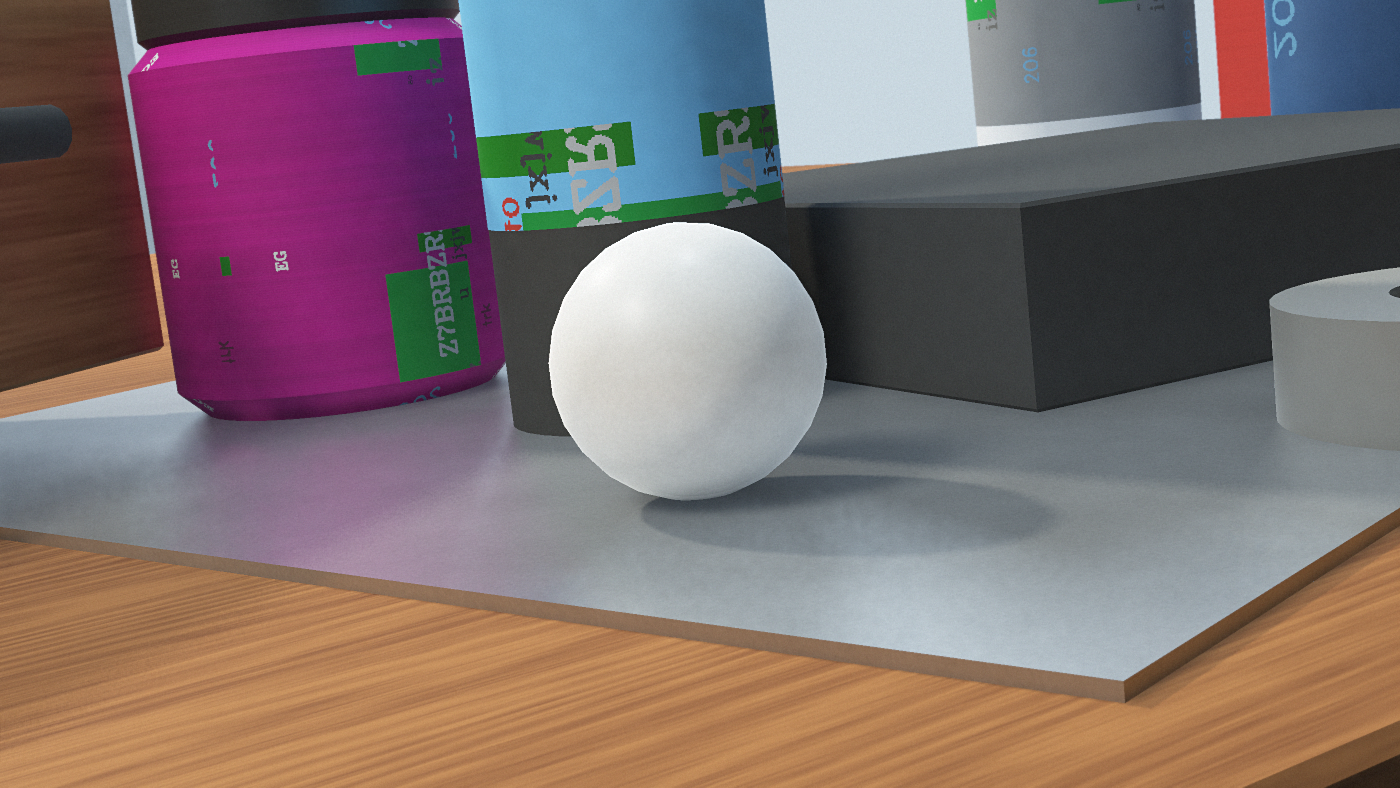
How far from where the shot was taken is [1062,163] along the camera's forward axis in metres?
0.425

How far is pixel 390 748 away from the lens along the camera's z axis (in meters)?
0.198

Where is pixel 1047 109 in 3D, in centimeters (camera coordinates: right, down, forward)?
(11.4, -9.3, 61.1)

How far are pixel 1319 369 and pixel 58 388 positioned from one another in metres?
0.389

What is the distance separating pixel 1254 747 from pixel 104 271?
0.335m

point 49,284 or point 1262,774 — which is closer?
point 1262,774

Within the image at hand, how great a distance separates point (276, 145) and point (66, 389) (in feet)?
0.576

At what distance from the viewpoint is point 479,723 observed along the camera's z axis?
203 millimetres

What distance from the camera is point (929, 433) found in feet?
1.060

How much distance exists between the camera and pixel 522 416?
370 mm

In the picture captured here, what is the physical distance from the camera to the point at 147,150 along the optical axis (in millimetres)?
423

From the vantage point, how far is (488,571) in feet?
0.854

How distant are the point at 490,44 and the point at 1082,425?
132 mm

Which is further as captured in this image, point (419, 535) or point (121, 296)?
point (121, 296)

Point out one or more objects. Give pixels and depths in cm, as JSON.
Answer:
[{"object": "box", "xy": [1088, 252], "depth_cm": 33.2}, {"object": "jar", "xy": [315, 203], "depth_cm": 40.7}]

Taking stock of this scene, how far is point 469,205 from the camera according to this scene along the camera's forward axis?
16.89 inches

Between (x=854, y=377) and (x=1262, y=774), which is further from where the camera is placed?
(x=854, y=377)

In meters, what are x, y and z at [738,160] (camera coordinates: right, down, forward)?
(0.007, -0.044, 0.355)
